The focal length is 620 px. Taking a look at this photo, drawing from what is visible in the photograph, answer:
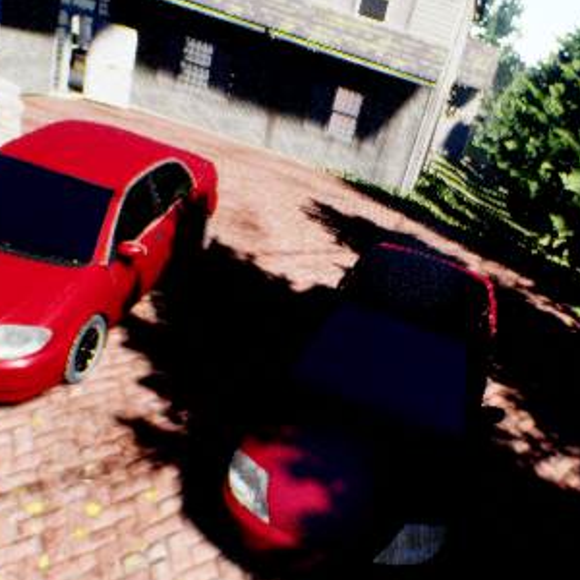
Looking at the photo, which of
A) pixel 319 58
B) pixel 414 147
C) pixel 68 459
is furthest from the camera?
pixel 319 58

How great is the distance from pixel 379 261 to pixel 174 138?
12913mm

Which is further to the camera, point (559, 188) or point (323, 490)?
point (559, 188)

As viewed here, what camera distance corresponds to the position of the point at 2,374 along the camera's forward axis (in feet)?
18.0

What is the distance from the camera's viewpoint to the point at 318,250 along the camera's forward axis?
1057 cm

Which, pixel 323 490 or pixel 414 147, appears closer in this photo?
pixel 323 490

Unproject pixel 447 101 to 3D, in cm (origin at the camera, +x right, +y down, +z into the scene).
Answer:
(767, -880, 2990)

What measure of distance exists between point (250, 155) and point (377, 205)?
16.1ft

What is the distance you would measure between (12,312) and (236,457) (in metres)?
2.35

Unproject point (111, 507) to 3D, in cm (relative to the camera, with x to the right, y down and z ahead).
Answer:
(-142, 179, 508)

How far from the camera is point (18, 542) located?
4.66m

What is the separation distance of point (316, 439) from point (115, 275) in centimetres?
286

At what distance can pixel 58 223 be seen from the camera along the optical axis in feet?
21.1

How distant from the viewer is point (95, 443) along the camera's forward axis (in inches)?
223

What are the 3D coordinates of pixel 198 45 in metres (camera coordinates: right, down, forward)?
(-3.20, -9.00, 25.30)

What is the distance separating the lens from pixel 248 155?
18766mm

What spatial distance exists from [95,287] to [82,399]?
1074mm

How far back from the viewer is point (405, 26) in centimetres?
1938

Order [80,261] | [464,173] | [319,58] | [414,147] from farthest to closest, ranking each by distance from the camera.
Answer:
[464,173] > [319,58] > [414,147] > [80,261]

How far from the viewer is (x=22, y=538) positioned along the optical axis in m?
4.70

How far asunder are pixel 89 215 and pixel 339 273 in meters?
4.42

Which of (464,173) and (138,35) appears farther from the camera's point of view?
(464,173)

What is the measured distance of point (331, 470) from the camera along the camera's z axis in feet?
14.9
